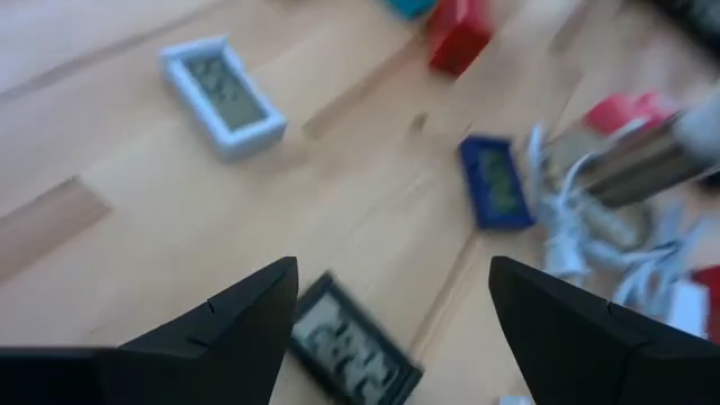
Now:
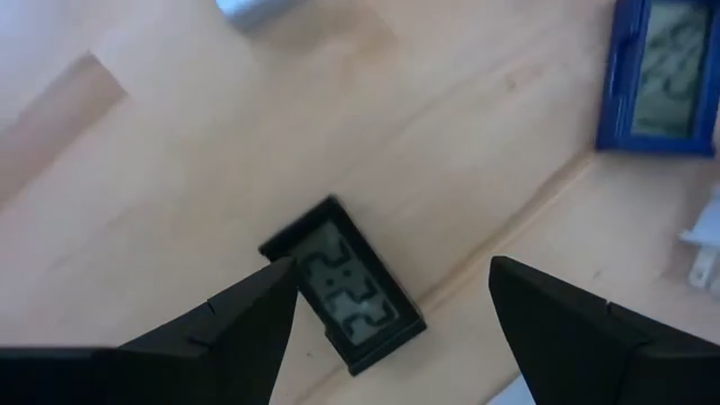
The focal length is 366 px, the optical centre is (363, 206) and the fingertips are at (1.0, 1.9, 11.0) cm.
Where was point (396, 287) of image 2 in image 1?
[390, 344]
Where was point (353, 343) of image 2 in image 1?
out of view
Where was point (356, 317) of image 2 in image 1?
[364, 382]
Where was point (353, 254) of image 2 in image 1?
[351, 320]
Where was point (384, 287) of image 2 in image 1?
[381, 345]
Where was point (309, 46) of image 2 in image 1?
[280, 173]
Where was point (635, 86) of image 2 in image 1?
[486, 187]
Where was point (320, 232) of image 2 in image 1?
[320, 305]
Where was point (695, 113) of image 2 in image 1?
[519, 201]
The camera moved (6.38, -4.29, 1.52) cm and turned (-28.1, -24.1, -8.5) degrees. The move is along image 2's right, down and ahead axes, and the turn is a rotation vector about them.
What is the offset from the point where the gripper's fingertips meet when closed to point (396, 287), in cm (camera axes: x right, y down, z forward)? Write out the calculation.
Match in image 1: (390, 344)
Lens distortion: small
Without the rotation = (390, 344) rotated by (28.1, 24.1, 8.5) degrees = (546, 176)
Parallax in x = 546 − 396 = 150 px
Pixels from centre = 546 − 363 = 183 px
Depth = (focal length × move right − pixels from centre × move ahead) / parallax = (366 × 6.38 − 183 × 1.52) / 150 = (2335.08 − 278.16) / 150 = 2056.92 / 150 = 13.7 cm
Right of the camera = (x − centre x) × depth / focal length = (396 − 363) × 13.7 / 366 = 1.2 cm
Down from the camera = (y − centre y) × depth / focal length = (287 − 206) × 13.7 / 366 = 3.0 cm
Offset = (right, down, depth) − fingertips = (1.2, 3.0, 13.7) − (1.0, 1.9, 11.0) = (0.2, 1.1, 2.7) cm
Between the fingers? no
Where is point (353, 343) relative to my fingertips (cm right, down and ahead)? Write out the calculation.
Match in image 1: out of view, so can't triangulate
Estimated depth ≈ 14.0 cm
Right of the camera = (x − centre x) × depth / focal length = (353 − 363) × 14.0 / 366 = -0.4 cm
Down from the camera = (y − centre y) × depth / focal length = (343 − 206) × 14.0 / 366 = 5.2 cm
Offset = (right, down, depth) − fingertips = (-0.4, 5.2, 14.0) − (1.0, 1.9, 11.0) = (-1.4, 3.3, 3.0) cm
Between the fingers? no
